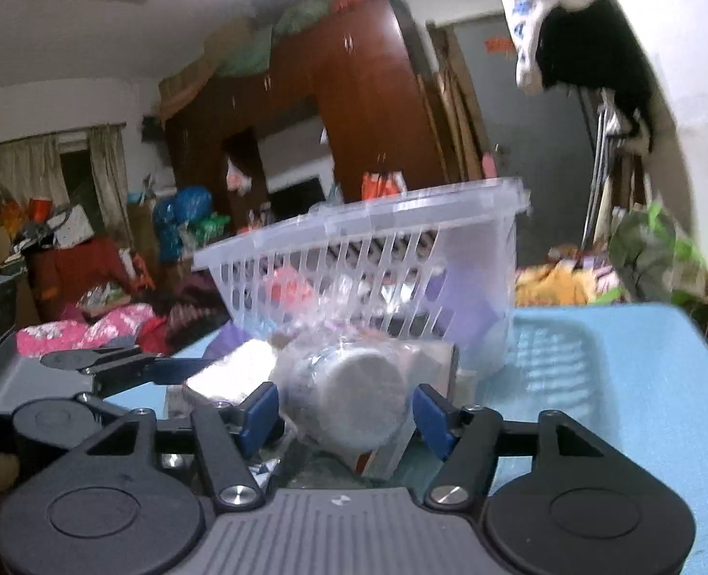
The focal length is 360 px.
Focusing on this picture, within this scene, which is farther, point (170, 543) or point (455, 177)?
point (455, 177)

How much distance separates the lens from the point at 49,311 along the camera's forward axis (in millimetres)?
2183

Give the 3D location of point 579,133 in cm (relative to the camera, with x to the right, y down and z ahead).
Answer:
(160.6, -111.7, 201.4)

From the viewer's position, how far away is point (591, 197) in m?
1.51

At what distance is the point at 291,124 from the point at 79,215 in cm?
218.5

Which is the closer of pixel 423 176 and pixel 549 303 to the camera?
pixel 549 303

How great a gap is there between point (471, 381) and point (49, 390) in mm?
233

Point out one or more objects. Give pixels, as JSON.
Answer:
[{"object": "clear plastic bag", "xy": [351, 397]}]

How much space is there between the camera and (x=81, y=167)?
284.2 cm

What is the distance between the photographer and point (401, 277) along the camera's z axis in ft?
0.75

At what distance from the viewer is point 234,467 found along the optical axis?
0.06 m

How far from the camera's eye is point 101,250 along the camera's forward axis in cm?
270.4

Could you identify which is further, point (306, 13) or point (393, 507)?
point (306, 13)

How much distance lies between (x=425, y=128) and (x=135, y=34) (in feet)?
9.93

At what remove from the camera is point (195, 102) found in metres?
2.99

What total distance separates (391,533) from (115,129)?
4.48 meters

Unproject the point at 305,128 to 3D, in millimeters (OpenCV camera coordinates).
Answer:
(-444, -1490, 3108)

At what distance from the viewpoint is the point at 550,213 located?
2278 mm
